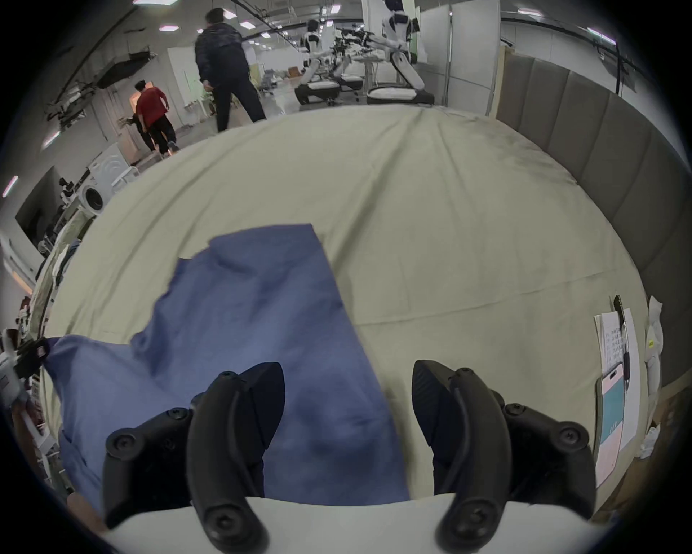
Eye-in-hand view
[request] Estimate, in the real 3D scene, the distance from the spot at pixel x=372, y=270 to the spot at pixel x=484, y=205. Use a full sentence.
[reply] As the crow flies, the spot at pixel x=372, y=270 to the spot at pixel x=484, y=205 is 18.3 centimetres.
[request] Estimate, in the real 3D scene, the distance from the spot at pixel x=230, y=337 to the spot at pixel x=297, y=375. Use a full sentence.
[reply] As the crow flies, the spot at pixel x=230, y=337 to the spot at pixel x=297, y=375 is 6.6 centimetres.
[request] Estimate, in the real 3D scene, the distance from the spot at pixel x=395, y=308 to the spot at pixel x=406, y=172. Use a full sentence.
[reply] As the crow flies, the spot at pixel x=395, y=308 to the spot at pixel x=406, y=172 is 20.7 centimetres.
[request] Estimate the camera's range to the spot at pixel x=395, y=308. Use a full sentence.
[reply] The spot at pixel x=395, y=308 lies at roughly 15.1 centimetres from the camera.
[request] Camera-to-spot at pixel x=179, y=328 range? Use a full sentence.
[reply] Judging by eye, the spot at pixel x=179, y=328 is 14.5 centimetres from the camera.
